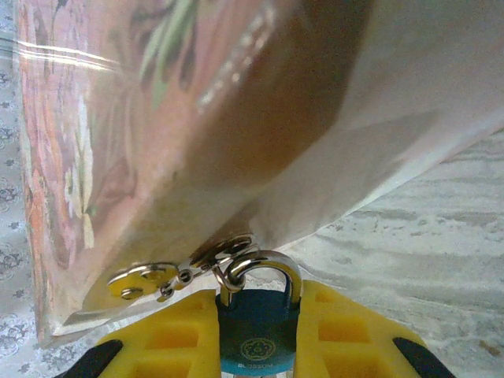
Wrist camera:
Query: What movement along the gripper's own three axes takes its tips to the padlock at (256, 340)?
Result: 0 mm to the left, then 1 mm down, then 11 mm back
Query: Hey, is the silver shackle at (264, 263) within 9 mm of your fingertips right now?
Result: no
